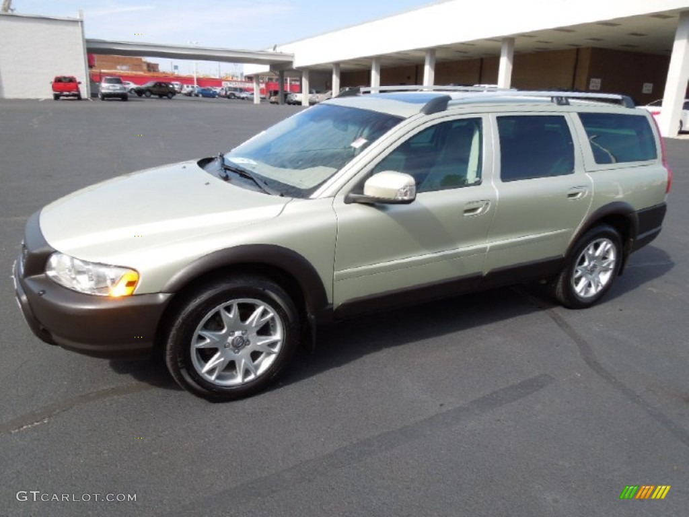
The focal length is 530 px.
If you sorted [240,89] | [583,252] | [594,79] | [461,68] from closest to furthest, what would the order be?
[583,252], [594,79], [461,68], [240,89]

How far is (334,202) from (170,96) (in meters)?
55.8

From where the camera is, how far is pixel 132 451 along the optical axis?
2.62m

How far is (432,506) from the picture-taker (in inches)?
92.9

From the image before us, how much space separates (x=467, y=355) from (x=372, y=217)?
4.12 ft

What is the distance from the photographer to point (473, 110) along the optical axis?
12.3 feet

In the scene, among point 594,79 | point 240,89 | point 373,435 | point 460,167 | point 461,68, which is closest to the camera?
point 373,435

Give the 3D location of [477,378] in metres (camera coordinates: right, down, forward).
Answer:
(0.86, 0.78, 3.42)

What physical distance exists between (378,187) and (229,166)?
131 centimetres

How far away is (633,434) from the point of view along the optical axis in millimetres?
2924

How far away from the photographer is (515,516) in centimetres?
231

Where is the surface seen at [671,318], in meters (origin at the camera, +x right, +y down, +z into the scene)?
(2.82, 0.51, 4.55)

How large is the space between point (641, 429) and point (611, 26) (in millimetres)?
25104

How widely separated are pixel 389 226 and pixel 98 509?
2.15 m

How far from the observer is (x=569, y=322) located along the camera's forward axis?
4375mm

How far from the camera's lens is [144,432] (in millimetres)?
2758

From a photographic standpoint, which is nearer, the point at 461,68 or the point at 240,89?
the point at 461,68

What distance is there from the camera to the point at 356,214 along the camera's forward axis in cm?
322

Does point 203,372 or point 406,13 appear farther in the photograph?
point 406,13

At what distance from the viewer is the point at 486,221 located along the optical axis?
3.78 m

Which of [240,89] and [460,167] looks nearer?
[460,167]

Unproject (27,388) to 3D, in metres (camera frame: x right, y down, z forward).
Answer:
(-1.85, 0.75, 3.07)

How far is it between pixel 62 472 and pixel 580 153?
13.7 feet
